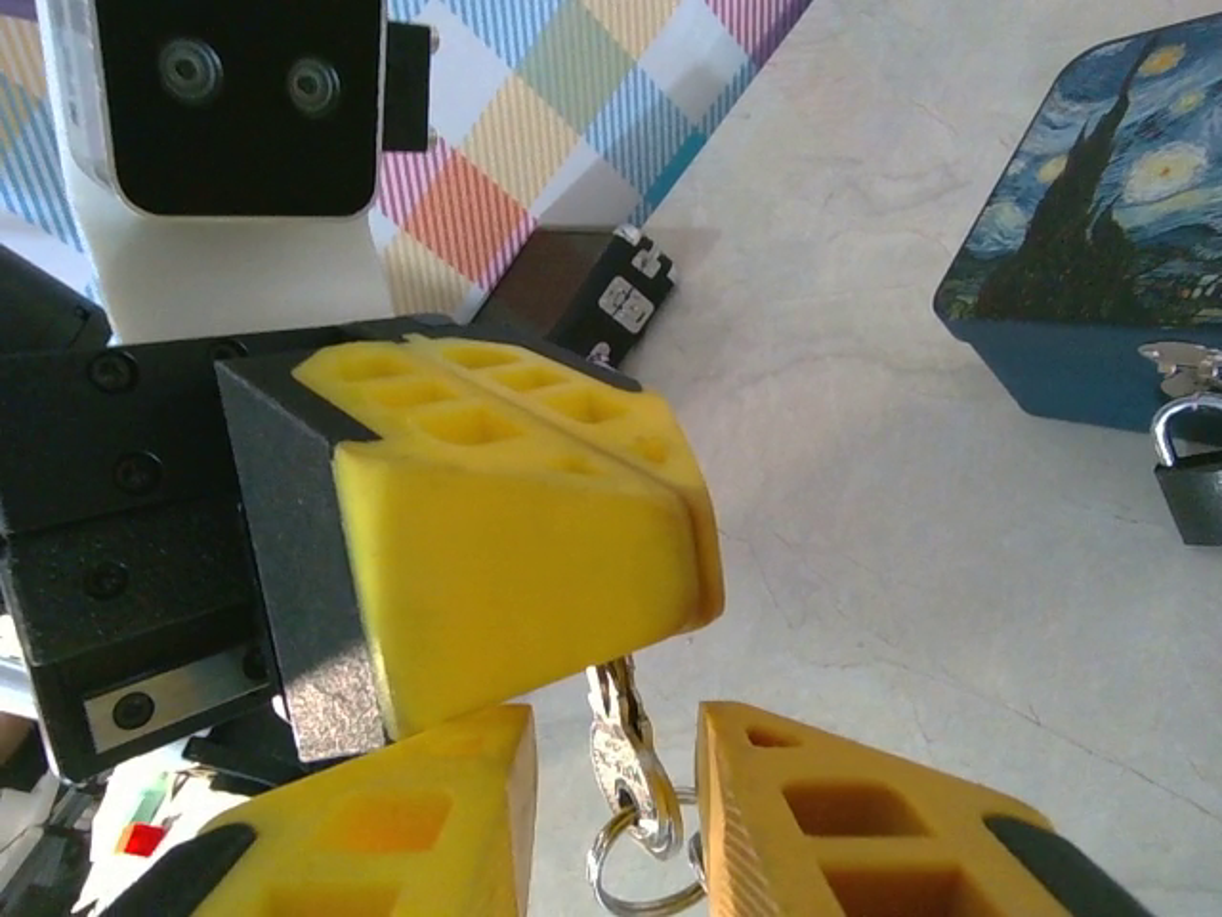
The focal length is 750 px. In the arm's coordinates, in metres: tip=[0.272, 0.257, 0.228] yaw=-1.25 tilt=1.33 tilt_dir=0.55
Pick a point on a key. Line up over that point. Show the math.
Key: pixel (615, 734)
Spot straight below the gripper: (614, 744)
Error right in the picture ≈ 0.000 m
Error up in the picture ≈ 0.001 m
Picture right, in the arm's axes = (cos(yaw), sin(yaw)) = (cos(-1.25), sin(-1.25)) = (0.315, -0.949)
Picture up, in the arm's axes = (-sin(yaw), cos(yaw)) = (0.949, 0.315)
Move = error right × picture right + error up × picture up = 0.000 × (0.315, -0.949) + 0.001 × (0.949, 0.315) = (0.001, 0.000) m
Target = tip + move = (0.272, 0.257) + (0.001, 0.000) = (0.273, 0.257) m
Length of the move = √(0.001² + 0.000²) = 0.001 m
Lined up to begin with (within 0.02 m)? 0.001 < 0.02, so yes
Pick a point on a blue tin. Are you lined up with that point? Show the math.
Blue tin: pixel (1089, 230)
Spot straight below the gripper: (614, 744)
Error right in the picture ≈ 0.097 m
Error up in the picture ≈ 0.190 m
Picture right, in the arm's axes = (cos(yaw), sin(yaw)) = (cos(-1.25), sin(-1.25)) = (0.315, -0.949)
Picture up, in the arm's axes = (-sin(yaw), cos(yaw)) = (0.949, 0.315)
Move = error right × picture right + error up × picture up = 0.097 × (0.315, -0.949) + 0.190 × (0.949, 0.315) = (0.211, -0.032) m
Target = tip + move = (0.272, 0.257) + (0.211, -0.032) = (0.483, 0.225) m
Length of the move = √(0.211² + (-0.032)²) = 0.213 m
Lined up (within 0.02 m)? 0.213 ≥ 0.02, so no
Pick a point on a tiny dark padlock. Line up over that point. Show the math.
Tiny dark padlock: pixel (1188, 484)
Spot straight below the gripper: (614, 744)
Error right in the picture ≈ 0.079 m
Error up in the picture ≈ 0.120 m
Picture right, in the arm's axes = (cos(yaw), sin(yaw)) = (cos(-1.25), sin(-1.25)) = (0.315, -0.949)
Picture up, in the arm's axes = (-sin(yaw), cos(yaw)) = (0.949, 0.315)
Move = error right × picture right + error up × picture up = 0.079 × (0.315, -0.949) + 0.120 × (0.949, 0.315) = (0.139, -0.037) m
Target = tip + move = (0.272, 0.257) + (0.139, -0.037) = (0.411, 0.220) m
Length of the move = √(0.139² + (-0.037)²) = 0.144 m
Lined up to begin with (within 0.02 m)? 0.144 ≥ 0.02, so no
